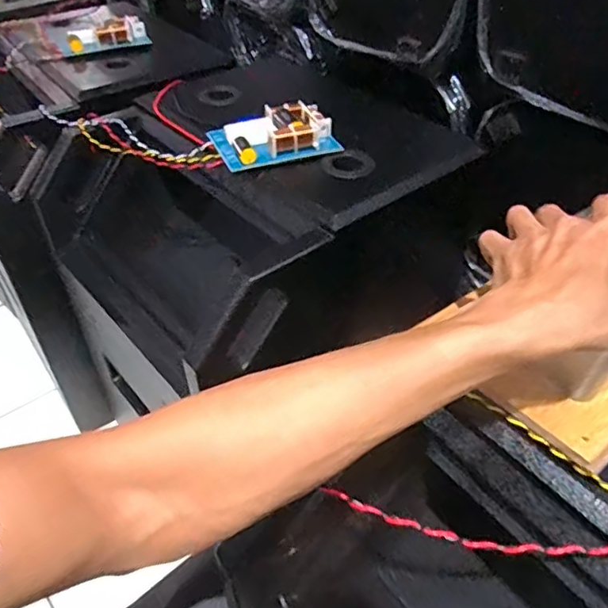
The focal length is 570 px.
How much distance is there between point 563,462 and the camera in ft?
1.285

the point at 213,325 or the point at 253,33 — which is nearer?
the point at 213,325

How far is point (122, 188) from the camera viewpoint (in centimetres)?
89.2

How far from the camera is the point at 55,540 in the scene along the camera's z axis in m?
0.234

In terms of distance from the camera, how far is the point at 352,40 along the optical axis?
1.028 m

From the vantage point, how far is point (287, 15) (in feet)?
3.759

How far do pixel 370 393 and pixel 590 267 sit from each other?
0.148m

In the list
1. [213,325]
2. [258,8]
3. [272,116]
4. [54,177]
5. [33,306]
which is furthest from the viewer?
[258,8]

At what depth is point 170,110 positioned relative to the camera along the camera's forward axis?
83.8 cm

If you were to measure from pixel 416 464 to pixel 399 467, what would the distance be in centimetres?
1.5

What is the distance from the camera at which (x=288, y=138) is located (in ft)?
2.318

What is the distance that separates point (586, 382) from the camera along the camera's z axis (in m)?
0.401

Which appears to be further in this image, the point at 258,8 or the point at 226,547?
the point at 258,8

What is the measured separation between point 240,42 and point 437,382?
1.256 m

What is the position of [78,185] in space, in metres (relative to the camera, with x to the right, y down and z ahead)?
(-0.346, -0.182, 0.874)

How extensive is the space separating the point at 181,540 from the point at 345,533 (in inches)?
9.35

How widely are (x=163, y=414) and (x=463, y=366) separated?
6.33 inches

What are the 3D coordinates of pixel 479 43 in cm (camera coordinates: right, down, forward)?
(26.9, -39.9, 86.6)

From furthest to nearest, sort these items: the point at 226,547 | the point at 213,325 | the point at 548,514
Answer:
the point at 213,325, the point at 226,547, the point at 548,514

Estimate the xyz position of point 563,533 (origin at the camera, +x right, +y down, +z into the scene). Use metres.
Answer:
(0.175, 0.156, 0.380)

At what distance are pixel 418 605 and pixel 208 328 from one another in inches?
13.25

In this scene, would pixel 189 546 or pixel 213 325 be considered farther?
pixel 213 325

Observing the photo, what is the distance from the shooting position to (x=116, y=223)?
918 mm
